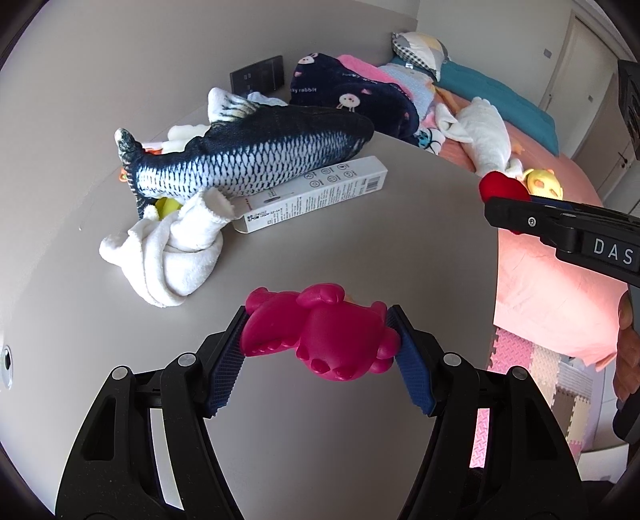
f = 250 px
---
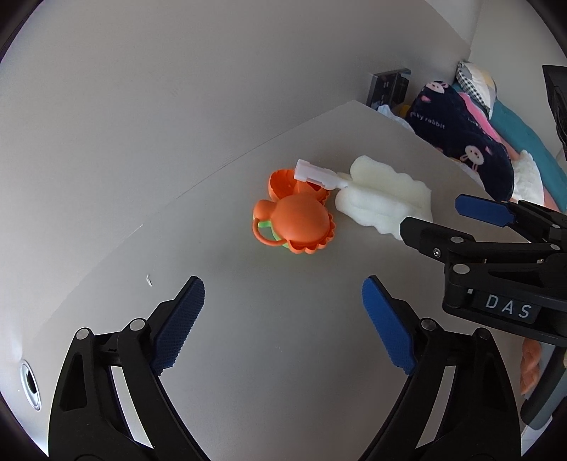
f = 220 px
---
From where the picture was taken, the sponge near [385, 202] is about 13.6 cm away.
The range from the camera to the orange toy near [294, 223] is 13.0 cm.
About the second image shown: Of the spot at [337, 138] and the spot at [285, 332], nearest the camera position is the spot at [285, 332].
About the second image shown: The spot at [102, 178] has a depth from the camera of 10.6 cm.
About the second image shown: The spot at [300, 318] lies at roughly 12.6 cm from the camera.
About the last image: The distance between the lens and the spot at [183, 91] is 11.4 cm.
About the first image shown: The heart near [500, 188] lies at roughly 12.2 cm from the camera.
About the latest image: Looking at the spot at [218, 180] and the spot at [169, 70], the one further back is the spot at [218, 180].
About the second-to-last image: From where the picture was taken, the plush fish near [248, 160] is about 15.6 cm away.
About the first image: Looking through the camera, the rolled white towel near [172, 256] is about 14.2 cm away.
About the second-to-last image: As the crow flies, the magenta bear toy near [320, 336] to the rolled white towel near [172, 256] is 11.5 cm.
